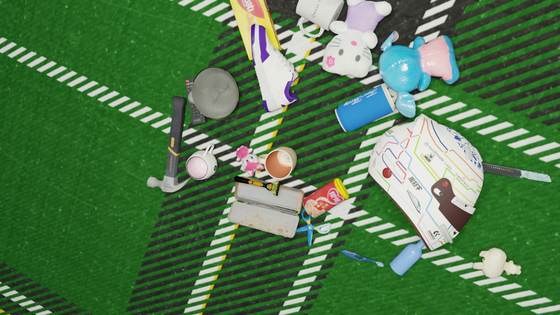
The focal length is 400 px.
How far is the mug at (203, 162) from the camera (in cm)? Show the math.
Endpoints: (208, 145), (208, 178)
Actual span ≈ 10.1 cm
Span in pixels = 178 − 145 = 33 px
Depth = focal length × actual span ÷ span in pixels = 400 × 10.1 ÷ 33 = 122.4 cm
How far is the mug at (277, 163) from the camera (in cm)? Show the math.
Endpoints: (258, 161), (296, 161)
Actual span ≈ 11.0 cm
Span in pixels = 296 − 258 = 38 px
Depth = focal length × actual span ÷ span in pixels = 400 × 11.0 ÷ 38 = 115.8 cm
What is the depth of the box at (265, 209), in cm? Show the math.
Endpoints: (232, 203), (299, 219)
Actual span ≈ 21.0 cm
Span in pixels = √((299 − 232)² + (219 − 203)²) = 69 px
Depth = focal length × actual span ÷ span in pixels = 400 × 21.0 ÷ 69 = 121.7 cm
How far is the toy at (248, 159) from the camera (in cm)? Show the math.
Endpoints: (237, 149), (255, 174)
Actual span ≈ 9.4 cm
Span in pixels = √((255 − 237)² + (174 − 149)²) = 31 px
Depth = focal length × actual span ÷ span in pixels = 400 × 9.4 ÷ 31 = 121.3 cm
